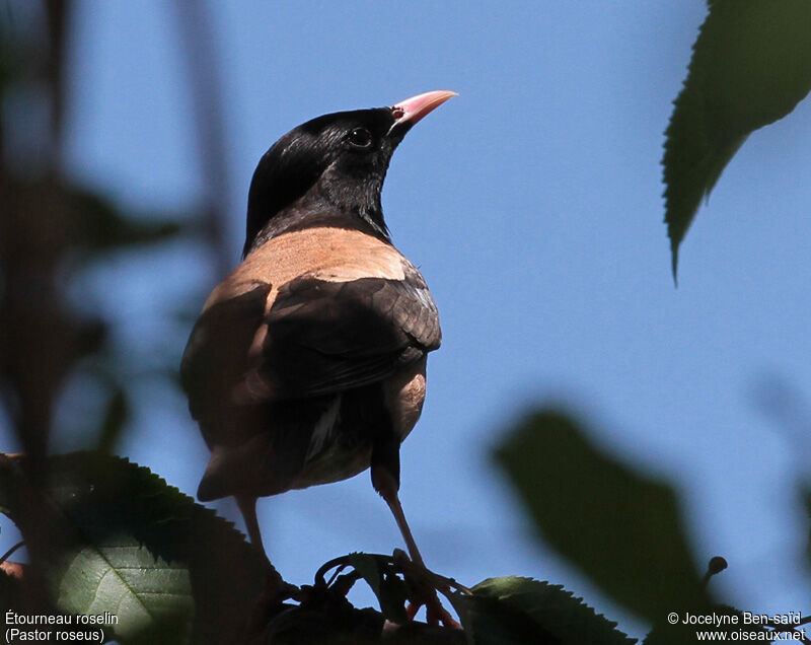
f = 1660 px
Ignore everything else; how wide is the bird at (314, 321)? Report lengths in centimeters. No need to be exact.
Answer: 7 centimeters
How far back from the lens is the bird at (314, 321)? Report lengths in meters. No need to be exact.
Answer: 0.48 meters
